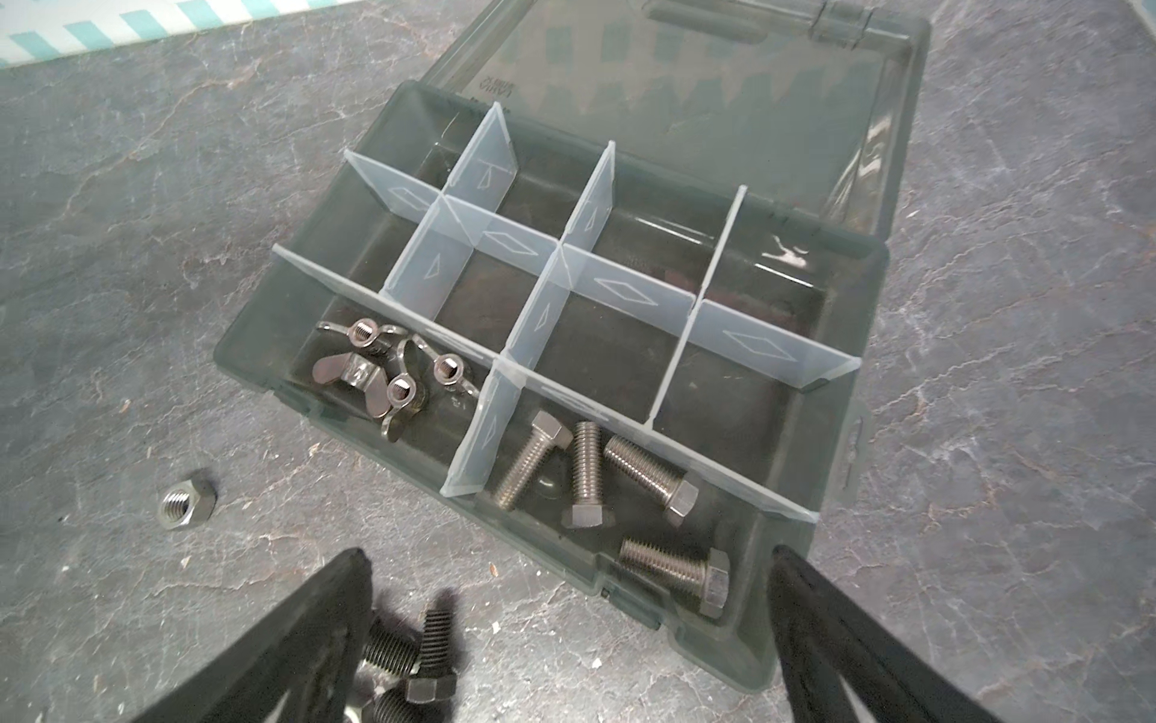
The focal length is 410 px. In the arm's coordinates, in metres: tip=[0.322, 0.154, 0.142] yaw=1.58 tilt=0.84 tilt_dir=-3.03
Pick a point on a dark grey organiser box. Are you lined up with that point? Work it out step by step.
Dark grey organiser box: pixel (868, 299)
Going straight down, the gripper lands at: (592, 540)
Gap right in the picture ~ 0.139 m
Gap up in the picture ~ 0.101 m
Picture right, in the arm's axes = (cos(yaw), sin(yaw)) = (cos(1.58), sin(1.58)) = (-0.009, 1.000)
Picture up, in the arm's axes = (-sin(yaw), cos(yaw)) = (-1.000, -0.009)
Move = gap right * picture right + gap up * picture up = 0.139 * (-0.009, 1.000) + 0.101 * (-1.000, -0.009) = (-0.102, 0.138) m
Target = tip + move = (0.322, 0.154) + (-0.102, 0.138) = (0.220, 0.292) m
Length of the move = sqrt((-0.102)**2 + 0.138**2) = 0.172 m
Lined up (within 0.02 m)? 0.172 >= 0.02, so no
